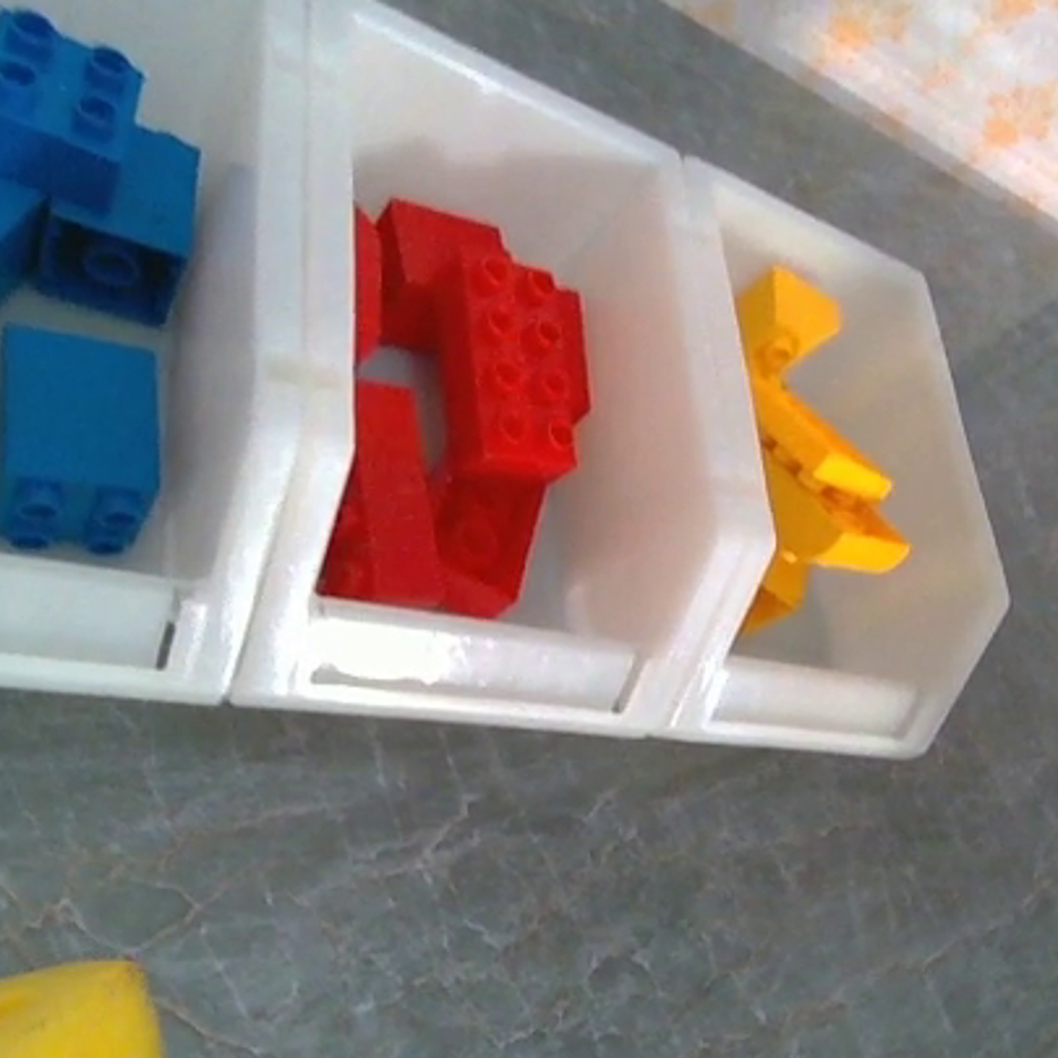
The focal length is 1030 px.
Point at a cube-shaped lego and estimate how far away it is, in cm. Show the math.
Location: (71, 406)
Edge pixels: (75, 335), (75, 542)
Apparent size = 542 - 335 = 207 px
True size ≈ 4.7 cm
Depth = focal length * true size / apparent size = 1030 * 4.7 / 207 = 23.4 cm
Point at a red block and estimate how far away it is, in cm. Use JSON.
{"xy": [380, 555], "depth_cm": 26.2}
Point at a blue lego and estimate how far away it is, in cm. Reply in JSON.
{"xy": [56, 103], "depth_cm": 23.2}
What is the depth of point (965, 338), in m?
0.575
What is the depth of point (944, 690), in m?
0.357
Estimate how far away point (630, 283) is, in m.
0.322
